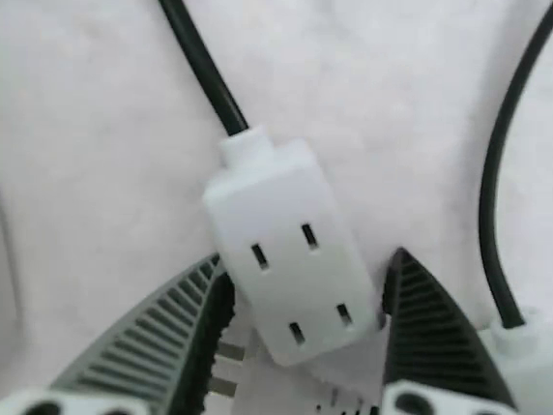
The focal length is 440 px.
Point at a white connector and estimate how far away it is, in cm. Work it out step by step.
Pixel: (287, 248)
Endpoints: (236, 135), (332, 349)
Size in pixels = sqrt((332 - 236)**2 + (349 - 135)**2) = 235 px
Physical size ~ 6.3 cm
Distance from the camera = focal length * physical size / size in pixels = 440 * 6.3 / 235 = 11.8 cm
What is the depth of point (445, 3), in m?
0.105
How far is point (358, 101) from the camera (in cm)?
11.3
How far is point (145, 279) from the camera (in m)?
0.133
